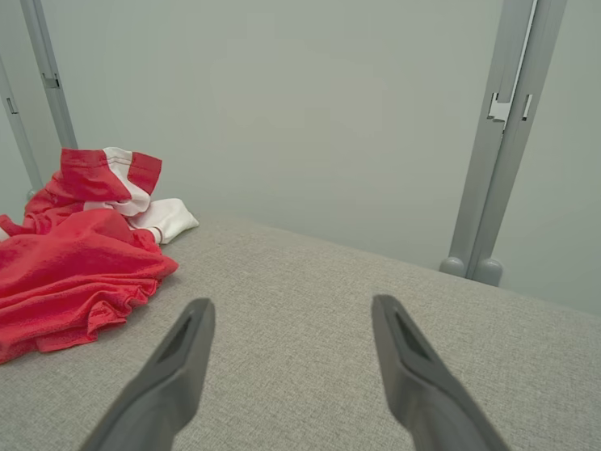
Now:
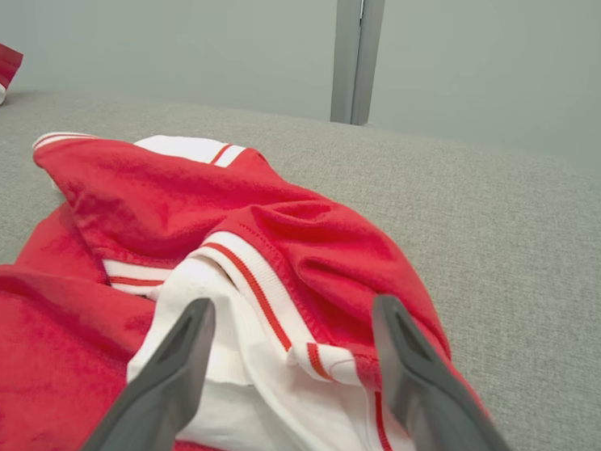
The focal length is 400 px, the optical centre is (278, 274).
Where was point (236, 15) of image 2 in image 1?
[366, 148]
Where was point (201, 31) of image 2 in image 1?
[329, 159]
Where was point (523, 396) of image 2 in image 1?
out of view
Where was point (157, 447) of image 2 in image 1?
on the gripper
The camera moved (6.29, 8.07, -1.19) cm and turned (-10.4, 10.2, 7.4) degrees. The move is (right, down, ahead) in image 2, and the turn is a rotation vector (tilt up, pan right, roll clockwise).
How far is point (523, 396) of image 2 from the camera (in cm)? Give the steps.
Same point in image 1: out of view, so can't triangulate
Depth by eye ≈ 16.6 cm
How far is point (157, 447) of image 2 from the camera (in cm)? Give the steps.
Same point in image 1: it moves with the camera, so can't triangulate
Depth by eye ≈ 7.1 cm
